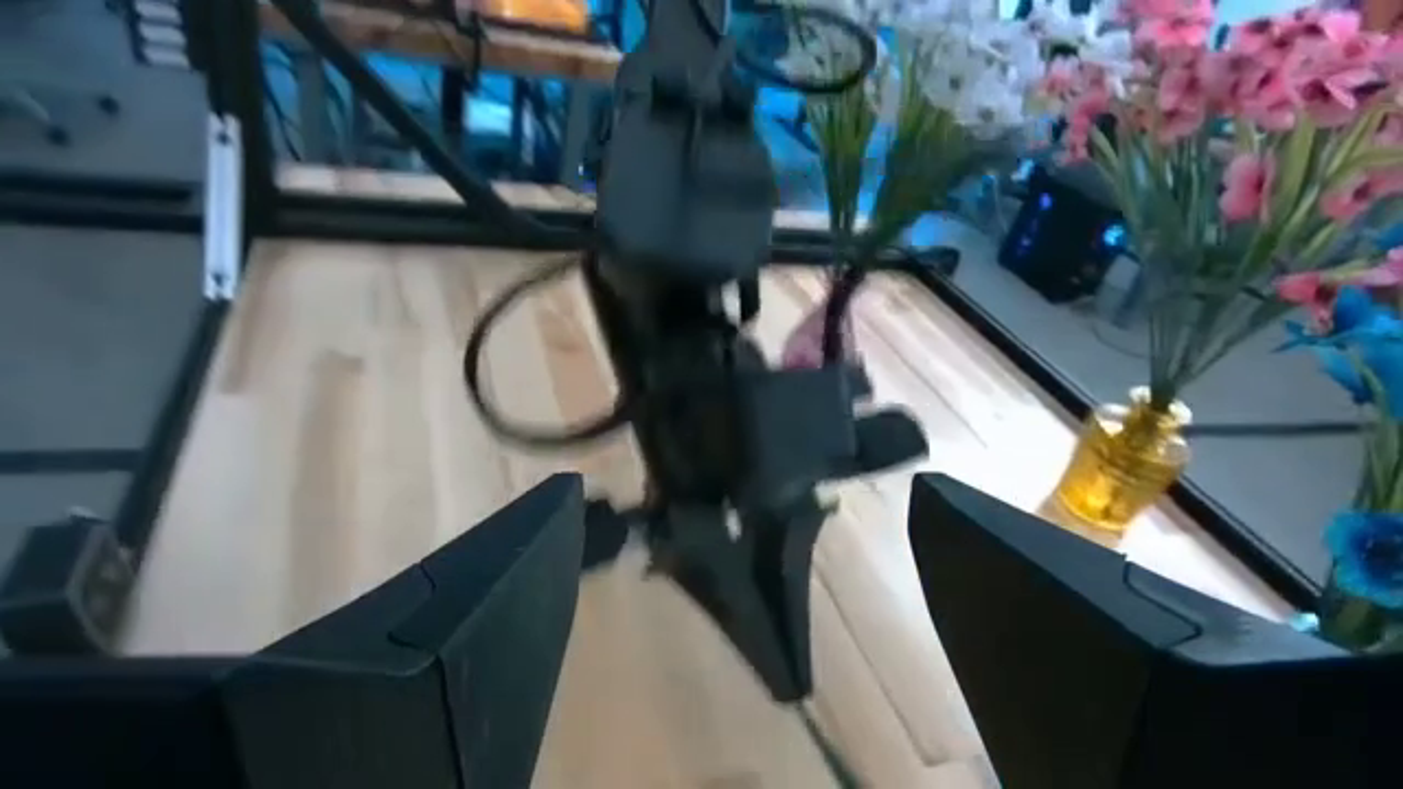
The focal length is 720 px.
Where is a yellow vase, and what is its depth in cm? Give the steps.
Pixel: (1127, 463)
Edge pixels: (1099, 527), (1150, 408)
Apparent size = sqrt((1150 - 1099)**2 + (527 - 408)**2) = 129 px
Actual size ~ 10.0 cm
Depth = focal length * actual size / apparent size = 720 * 10.0 / 129 = 55.8 cm
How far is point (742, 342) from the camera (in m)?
0.301
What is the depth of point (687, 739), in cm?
34.2
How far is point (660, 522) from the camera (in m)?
0.283
